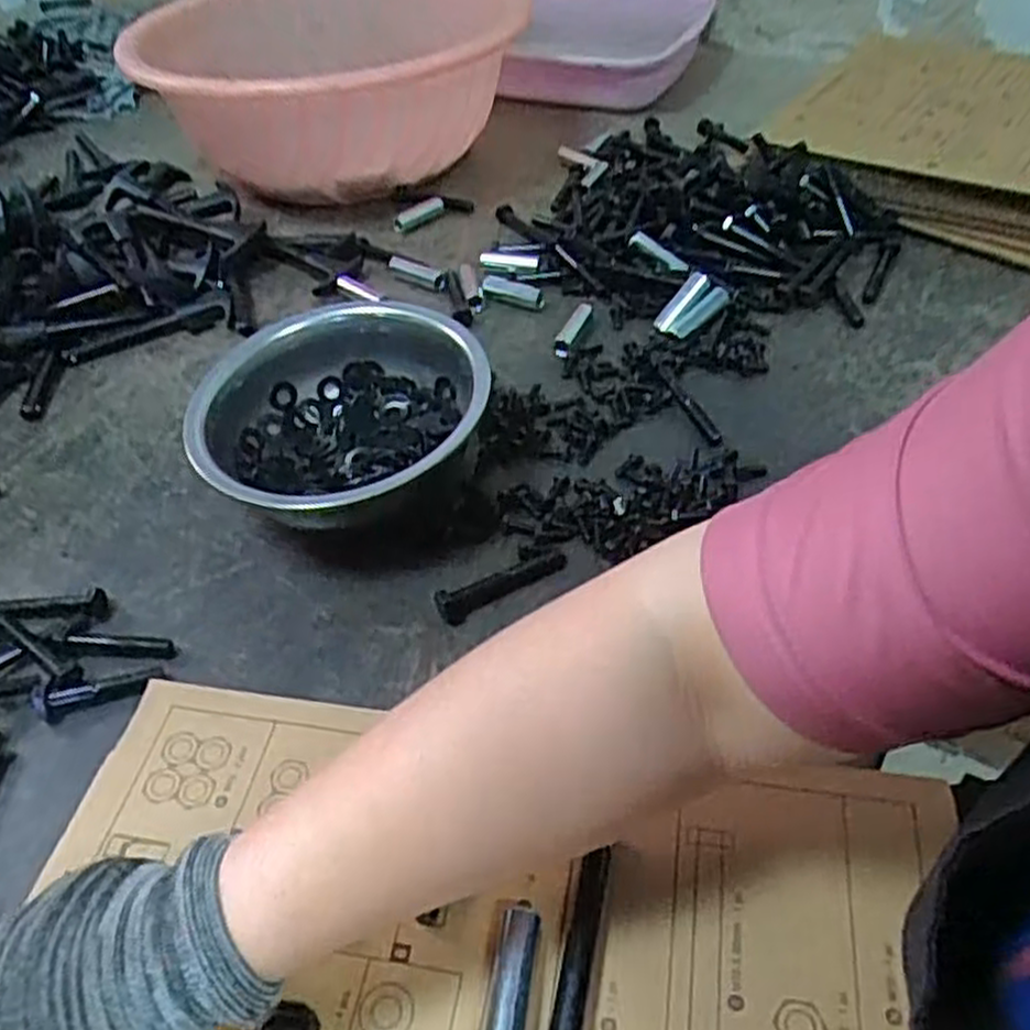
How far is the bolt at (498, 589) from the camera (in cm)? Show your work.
Edge pixels: (436, 609), (566, 562)
Actual size: about 7.5 cm
Apparent size = sqrt((566 - 436)^2 + (609 - 562)^2) = 138 px
Focal length: about 860 px
Distance from the camera = focal length * actual size / apparent size = 860 * 7.5 / 138 = 46.7 cm
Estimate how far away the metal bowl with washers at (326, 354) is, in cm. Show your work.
Edge pixels: (184, 414), (482, 414)
Actual size: about 17.8 cm
Apparent size = 482 - 184 = 298 px
Distance from the camera = focal length * actual size / apparent size = 860 * 17.8 / 298 = 51.4 cm
